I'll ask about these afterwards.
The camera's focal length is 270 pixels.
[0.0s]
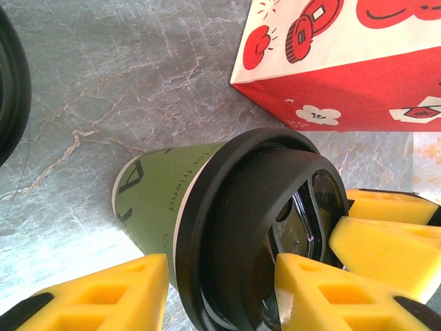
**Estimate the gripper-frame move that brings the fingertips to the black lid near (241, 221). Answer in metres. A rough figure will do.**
0.01 to the right / 0.02 up / 0.00 back

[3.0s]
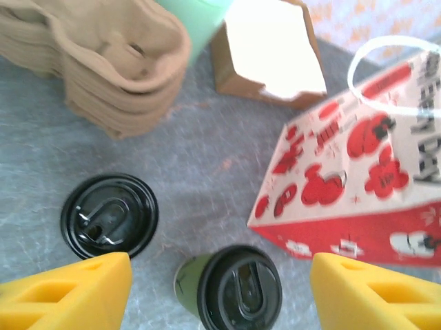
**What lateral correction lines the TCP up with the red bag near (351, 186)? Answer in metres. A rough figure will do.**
0.13 to the right

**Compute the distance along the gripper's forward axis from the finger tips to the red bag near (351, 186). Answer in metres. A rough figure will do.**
0.17

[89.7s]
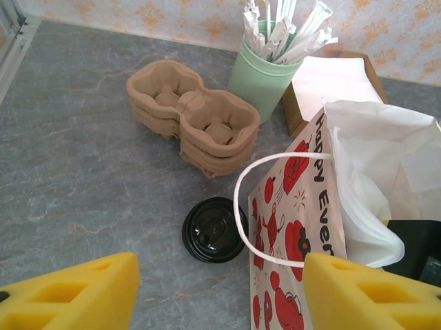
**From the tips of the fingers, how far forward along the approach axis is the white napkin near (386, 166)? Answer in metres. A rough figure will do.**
0.20

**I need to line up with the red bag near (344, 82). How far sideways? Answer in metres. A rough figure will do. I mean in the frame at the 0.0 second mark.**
0.08 to the right

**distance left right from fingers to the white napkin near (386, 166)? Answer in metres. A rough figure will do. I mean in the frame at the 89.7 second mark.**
0.18 to the right

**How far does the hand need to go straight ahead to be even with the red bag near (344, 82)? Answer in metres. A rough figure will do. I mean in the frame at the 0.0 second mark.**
0.11

